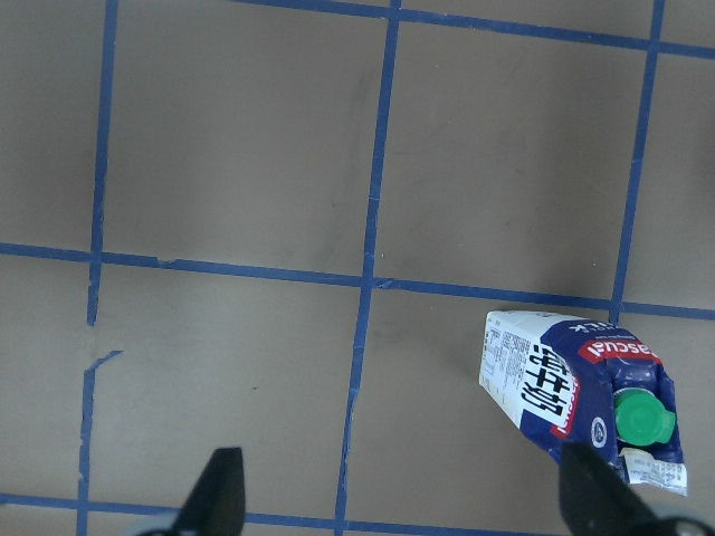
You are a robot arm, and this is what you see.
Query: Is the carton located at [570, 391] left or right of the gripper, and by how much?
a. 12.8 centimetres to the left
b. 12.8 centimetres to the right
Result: b
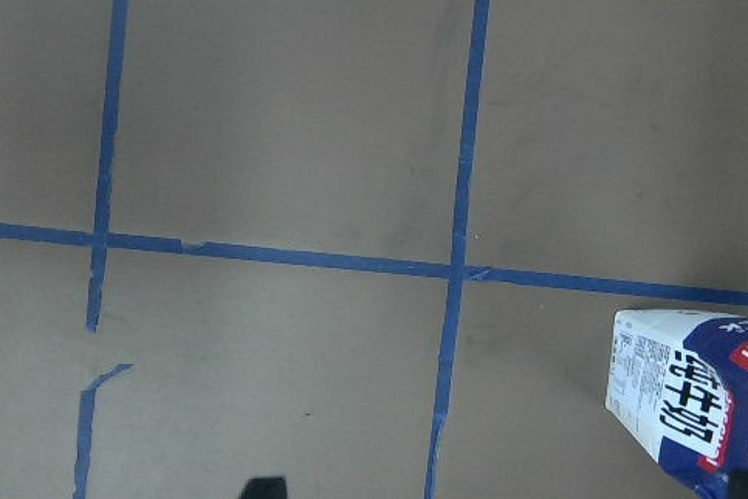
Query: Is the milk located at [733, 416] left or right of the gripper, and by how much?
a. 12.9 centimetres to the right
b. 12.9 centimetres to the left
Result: a
